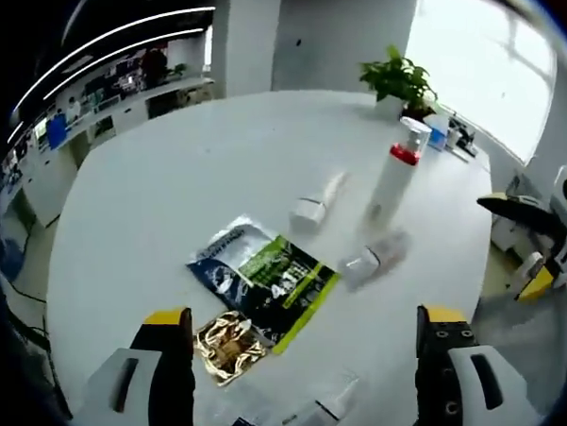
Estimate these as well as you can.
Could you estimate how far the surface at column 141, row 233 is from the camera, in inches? 10.0 inches
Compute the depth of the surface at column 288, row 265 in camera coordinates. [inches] 9.0 inches
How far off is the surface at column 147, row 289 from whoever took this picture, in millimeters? 193 millimeters
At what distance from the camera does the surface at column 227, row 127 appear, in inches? 21.6 inches
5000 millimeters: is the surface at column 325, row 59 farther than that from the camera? no
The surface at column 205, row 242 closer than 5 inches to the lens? no
